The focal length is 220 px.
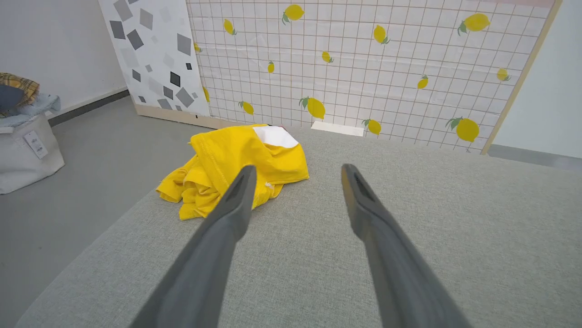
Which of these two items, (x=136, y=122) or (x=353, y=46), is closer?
(x=353, y=46)

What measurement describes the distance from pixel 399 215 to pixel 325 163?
137mm

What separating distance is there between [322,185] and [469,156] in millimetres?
294

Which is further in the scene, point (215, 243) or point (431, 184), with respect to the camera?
point (431, 184)

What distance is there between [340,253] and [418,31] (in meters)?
0.800

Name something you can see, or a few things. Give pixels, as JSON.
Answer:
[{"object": "white bin", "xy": [25, 155]}]

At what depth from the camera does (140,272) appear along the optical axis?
0.745 ft

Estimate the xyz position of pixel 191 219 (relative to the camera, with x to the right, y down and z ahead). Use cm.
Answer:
(-12.6, 8.0, 28.0)

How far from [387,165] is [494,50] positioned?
0.685 metres

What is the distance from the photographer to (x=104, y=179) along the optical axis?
3.041 feet

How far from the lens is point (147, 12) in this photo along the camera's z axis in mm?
972

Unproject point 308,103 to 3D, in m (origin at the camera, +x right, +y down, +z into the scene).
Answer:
(0.081, -0.234, 0.977)

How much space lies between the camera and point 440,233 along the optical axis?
24.8 centimetres

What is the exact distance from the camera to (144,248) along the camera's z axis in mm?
252

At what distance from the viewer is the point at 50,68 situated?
1.203 meters

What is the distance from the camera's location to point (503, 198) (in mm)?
294

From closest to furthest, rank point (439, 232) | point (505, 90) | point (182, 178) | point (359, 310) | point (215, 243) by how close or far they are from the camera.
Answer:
1. point (215, 243)
2. point (359, 310)
3. point (439, 232)
4. point (182, 178)
5. point (505, 90)

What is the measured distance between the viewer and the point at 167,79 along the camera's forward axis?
3.765 feet
